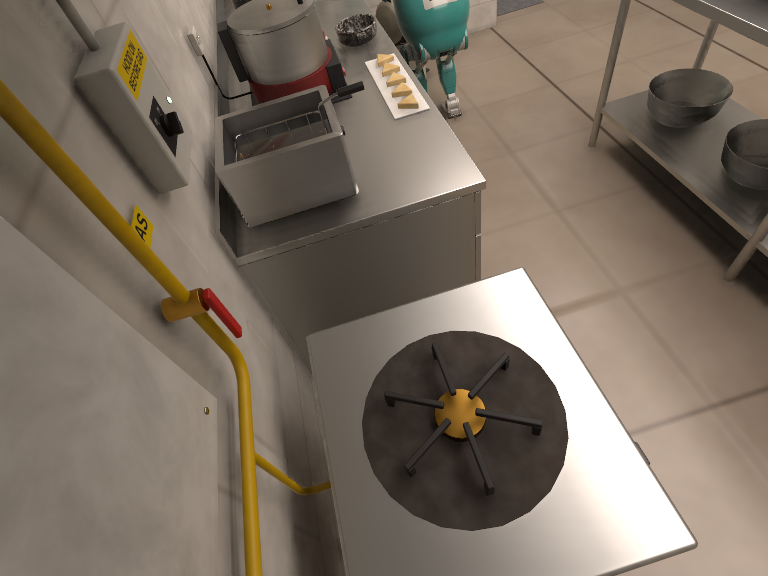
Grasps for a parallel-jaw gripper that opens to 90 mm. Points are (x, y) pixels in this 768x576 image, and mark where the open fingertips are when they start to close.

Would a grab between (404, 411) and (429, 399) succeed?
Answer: No

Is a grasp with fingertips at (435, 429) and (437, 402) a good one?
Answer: No

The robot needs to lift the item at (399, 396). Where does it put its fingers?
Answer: [[415, 418], [418, 392]]

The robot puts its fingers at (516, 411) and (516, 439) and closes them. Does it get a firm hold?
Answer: Yes

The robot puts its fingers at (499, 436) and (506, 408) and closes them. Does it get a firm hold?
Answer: Yes

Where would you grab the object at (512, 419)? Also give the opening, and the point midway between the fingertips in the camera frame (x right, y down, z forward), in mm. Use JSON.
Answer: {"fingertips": [[495, 436], [517, 410]], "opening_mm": 68, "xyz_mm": [231, 255, 816]}

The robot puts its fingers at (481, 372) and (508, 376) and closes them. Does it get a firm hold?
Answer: Yes

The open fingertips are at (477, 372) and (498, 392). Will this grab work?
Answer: Yes

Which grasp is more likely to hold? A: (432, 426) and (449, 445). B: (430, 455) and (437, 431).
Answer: A

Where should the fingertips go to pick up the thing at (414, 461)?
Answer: [[405, 451], [445, 451]]

